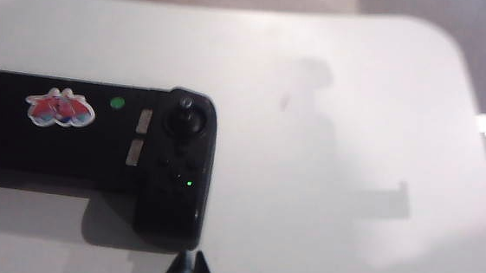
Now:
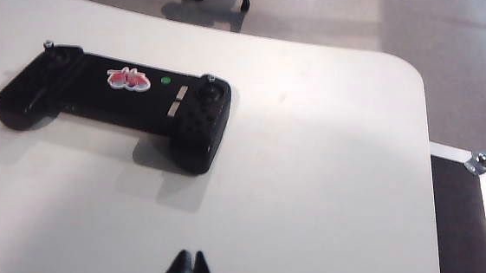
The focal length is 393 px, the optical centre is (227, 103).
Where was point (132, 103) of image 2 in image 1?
[71, 149]
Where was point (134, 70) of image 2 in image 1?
[68, 92]
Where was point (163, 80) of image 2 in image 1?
[113, 103]
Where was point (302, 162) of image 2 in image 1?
[327, 202]
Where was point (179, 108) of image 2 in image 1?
[143, 151]
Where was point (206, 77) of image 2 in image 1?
[178, 96]
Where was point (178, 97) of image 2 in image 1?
[140, 130]
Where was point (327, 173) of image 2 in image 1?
[364, 215]
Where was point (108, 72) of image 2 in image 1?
[28, 100]
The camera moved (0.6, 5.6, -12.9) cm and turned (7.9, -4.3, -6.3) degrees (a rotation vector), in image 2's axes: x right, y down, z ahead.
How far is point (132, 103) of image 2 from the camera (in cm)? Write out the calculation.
Match in image 1: (71, 149)
Lens distortion: small
Corrected for the turn = (71, 149) rotated by (-7.9, 4.3, 6.3) degrees = (94, 187)
Disparity in y = 187 − 103 = 84 px
Pixels from centre = 187 − 103 = 84 px
Depth = (focal length × move down − pixels from centre × move ahead) / disparity = (393 × 5.6 − 84 × (-12.9)) / 84 = (2200.8 − (-1083.6)) / 84 = 3284.4 / 84 = 39.1 cm
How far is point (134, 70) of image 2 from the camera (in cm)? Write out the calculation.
Match in image 1: (68, 92)
Lens distortion: small
Corrected for the turn = (68, 92) rotated by (-7.9, 4.3, 6.3) degrees = (100, 130)
Disparity in y = 130 − 70 = 60 px
Pixels from centre = 130 − 103 = 27 px
Depth = (focal length × move down − pixels from centre × move ahead) / disparity = (393 × 5.6 − 27 × (-12.9)) / 60 = (2200.8 − (-348.3)) / 60 = 2549.1 / 60 = 42.5 cm
